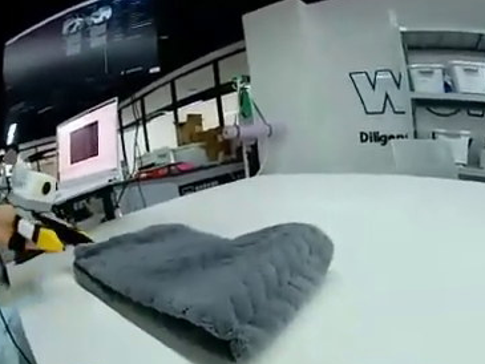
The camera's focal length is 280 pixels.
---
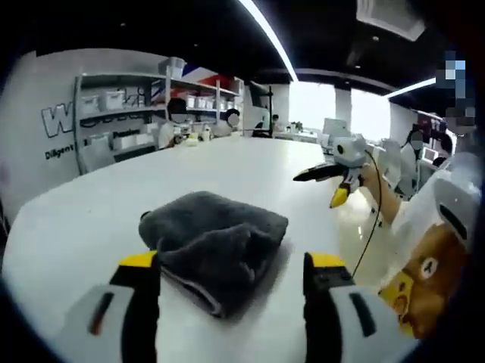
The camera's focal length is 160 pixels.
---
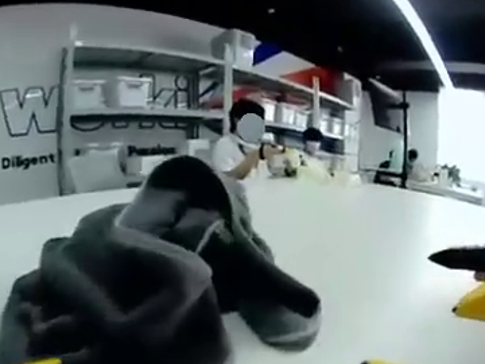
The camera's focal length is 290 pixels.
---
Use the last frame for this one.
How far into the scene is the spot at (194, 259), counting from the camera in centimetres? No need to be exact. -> 16
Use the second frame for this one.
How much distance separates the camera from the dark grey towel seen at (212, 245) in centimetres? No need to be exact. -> 15
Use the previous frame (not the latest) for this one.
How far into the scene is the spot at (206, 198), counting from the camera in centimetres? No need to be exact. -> 26
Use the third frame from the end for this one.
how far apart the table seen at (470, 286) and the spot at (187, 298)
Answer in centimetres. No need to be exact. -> 29
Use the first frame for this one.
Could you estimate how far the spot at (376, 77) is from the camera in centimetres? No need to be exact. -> 242
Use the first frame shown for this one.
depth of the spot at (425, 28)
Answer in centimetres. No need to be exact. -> 159
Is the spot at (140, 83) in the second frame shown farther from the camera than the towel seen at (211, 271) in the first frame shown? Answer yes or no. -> yes
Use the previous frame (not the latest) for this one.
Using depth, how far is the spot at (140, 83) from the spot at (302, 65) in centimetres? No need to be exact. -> 434
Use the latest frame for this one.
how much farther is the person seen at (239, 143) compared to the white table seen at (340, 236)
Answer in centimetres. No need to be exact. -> 141
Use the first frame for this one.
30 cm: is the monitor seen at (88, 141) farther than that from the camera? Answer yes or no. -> yes
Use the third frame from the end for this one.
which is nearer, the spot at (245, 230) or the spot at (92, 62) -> spot at (245, 230)
